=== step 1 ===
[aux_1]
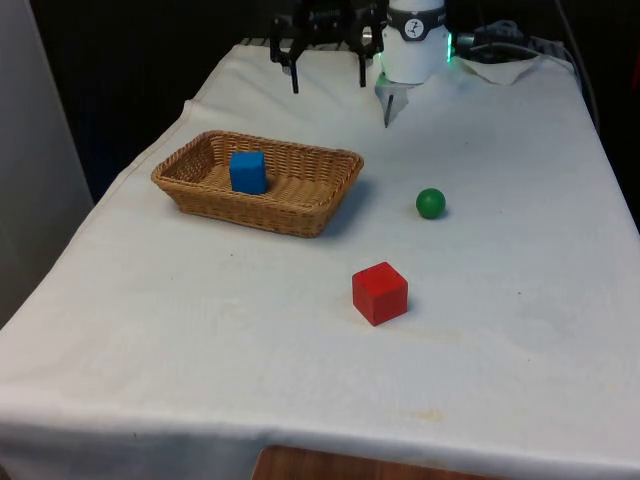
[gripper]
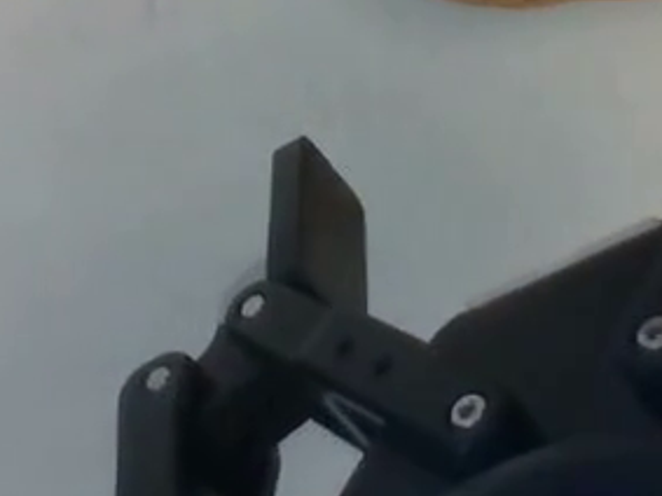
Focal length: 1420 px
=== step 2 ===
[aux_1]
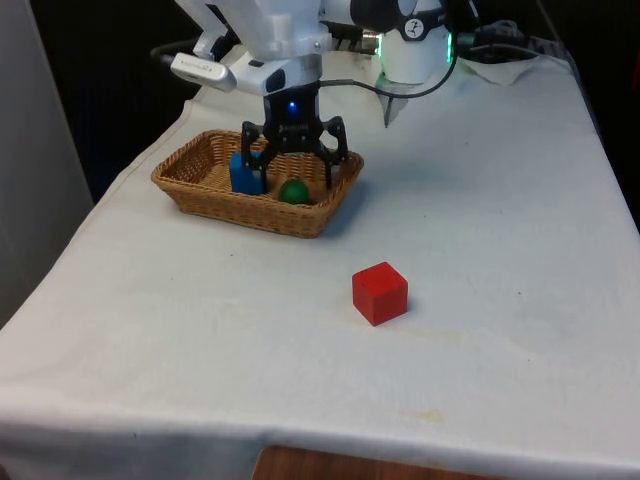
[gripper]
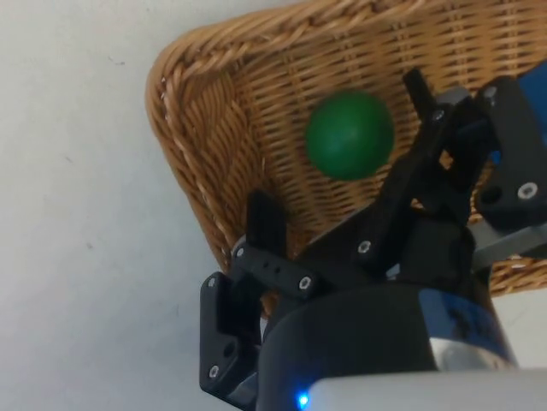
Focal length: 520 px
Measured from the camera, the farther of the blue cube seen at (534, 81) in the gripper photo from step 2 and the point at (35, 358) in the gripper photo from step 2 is the point at (35, 358) in the gripper photo from step 2.
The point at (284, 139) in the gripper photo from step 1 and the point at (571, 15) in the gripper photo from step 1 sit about 4.1 in from each other.
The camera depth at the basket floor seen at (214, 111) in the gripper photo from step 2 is 9.9 in.
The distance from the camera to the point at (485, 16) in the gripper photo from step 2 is 9.8 in.
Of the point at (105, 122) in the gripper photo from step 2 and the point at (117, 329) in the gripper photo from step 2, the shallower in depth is the point at (105, 122) in the gripper photo from step 2.
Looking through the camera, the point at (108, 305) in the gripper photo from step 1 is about 21.0 in away.
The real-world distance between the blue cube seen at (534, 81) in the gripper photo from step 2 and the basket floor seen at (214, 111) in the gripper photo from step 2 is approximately 6.1 in.
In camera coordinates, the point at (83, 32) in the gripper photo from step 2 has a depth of 10.3 in.
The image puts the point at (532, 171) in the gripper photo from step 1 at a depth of 19.1 in.
